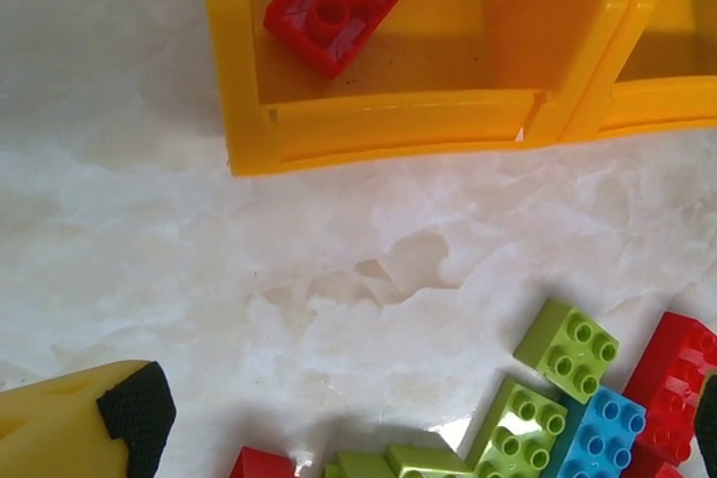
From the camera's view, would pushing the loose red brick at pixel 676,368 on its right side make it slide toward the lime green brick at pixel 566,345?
Yes.
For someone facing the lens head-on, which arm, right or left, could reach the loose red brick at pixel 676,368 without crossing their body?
Left.
